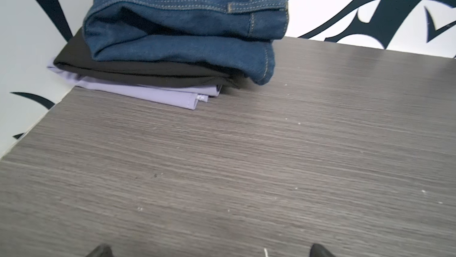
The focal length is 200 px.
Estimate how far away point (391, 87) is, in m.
0.30
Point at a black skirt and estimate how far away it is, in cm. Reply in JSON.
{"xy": [148, 70], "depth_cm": 21.6}
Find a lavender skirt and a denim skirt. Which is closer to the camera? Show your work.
Lavender skirt: at (160, 93), depth ≈ 24.0 cm
Denim skirt: at (183, 21), depth ≈ 21.3 cm
Compare the depths: 21.3 < 24.0
Answer: denim skirt
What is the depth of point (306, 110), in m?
0.25
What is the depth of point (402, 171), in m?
0.20
